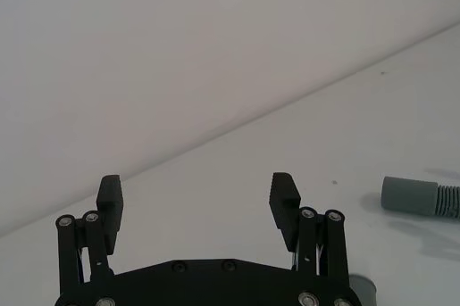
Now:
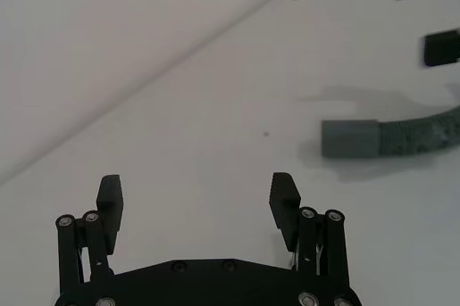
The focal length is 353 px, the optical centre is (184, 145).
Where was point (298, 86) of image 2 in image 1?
[372, 148]
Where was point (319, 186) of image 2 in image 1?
[375, 231]
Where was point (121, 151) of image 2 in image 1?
[210, 177]
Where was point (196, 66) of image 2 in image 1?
[281, 120]
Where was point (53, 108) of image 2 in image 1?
[162, 137]
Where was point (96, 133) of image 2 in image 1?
[192, 161]
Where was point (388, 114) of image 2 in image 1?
[456, 184]
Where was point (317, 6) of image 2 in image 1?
[403, 81]
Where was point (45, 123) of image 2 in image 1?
[154, 147]
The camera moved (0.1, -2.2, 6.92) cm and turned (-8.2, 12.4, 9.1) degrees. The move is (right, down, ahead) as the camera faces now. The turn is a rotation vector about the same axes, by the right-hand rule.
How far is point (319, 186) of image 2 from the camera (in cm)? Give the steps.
In image 1: (375, 231)
Lens distortion: small
Without the rotation = (375, 231) rotated by (8.2, -12.4, -9.1) degrees = (289, 152)
Disparity in y = 152 - 186 = -34 px
Pixels from centre = 152 - 145 = 7 px
Depth = (focal length * move down - pixels from centre * move ahead) / disparity = (353 * (-2.2) - 7 * 6.92) / (-34) = (-776.6 - 48.44) / (-34) = -825.04 / (-34) = 24.3 cm
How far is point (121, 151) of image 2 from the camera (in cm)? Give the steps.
In image 1: (210, 177)
Lens distortion: small
Without the rotation = (210, 177) rotated by (8.2, -12.4, -9.1) degrees = (134, 128)
Disparity in y = 128 - 151 = -23 px
Pixels from centre = 128 - 145 = -17 px
Depth = (focal length * move down - pixels from centre * move ahead) / disparity = (353 * (-2.2) - (-17) * 6.92) / (-23) = (-776.6 - (-117.64)) / (-23) = -658.96 / (-23) = 28.7 cm
